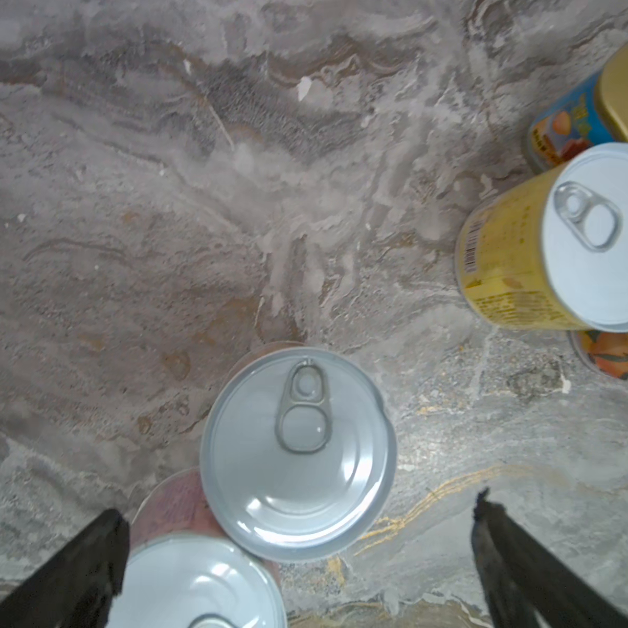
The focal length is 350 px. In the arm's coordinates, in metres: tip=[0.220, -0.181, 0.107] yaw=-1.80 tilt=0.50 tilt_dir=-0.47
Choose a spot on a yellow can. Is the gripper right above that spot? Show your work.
Yellow can: at (577, 254)
Spot straight below the gripper: (280, 471)
Error right in the image ≈ 0.125 m
Error up in the image ≈ 0.080 m
Image right, in the arm's axes = (cos(yaw), sin(yaw)) = (cos(-1.80), sin(-1.80)) = (-0.227, -0.974)
Image up, in the arm's axes = (-sin(yaw), cos(yaw)) = (0.974, -0.227)
Move = error right × image right + error up × image up = 0.125 × (-0.227, -0.974) + 0.080 × (0.974, -0.227) = (0.050, -0.140) m
Target = tip + move = (0.220, -0.181) + (0.050, -0.140) = (0.270, -0.321) m
Distance to move = √(0.050² + (-0.140)²) = 0.149 m
Lined up (within 0.02 m)? 0.149 ≥ 0.02, so no
